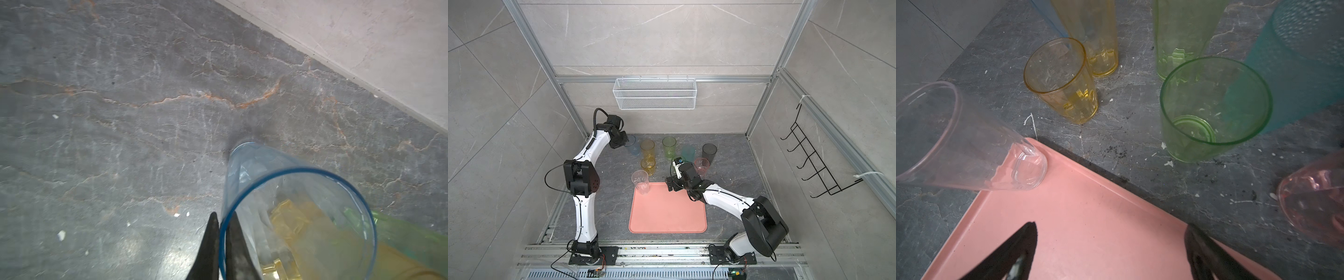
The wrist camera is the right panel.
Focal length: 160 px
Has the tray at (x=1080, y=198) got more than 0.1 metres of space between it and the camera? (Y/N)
Y.

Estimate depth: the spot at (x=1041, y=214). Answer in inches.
8.6 inches.

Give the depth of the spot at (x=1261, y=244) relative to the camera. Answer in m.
0.160 metres.

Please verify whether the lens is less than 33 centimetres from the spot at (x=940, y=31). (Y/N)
N.

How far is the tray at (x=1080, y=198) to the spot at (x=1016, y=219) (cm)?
9.9 centimetres.

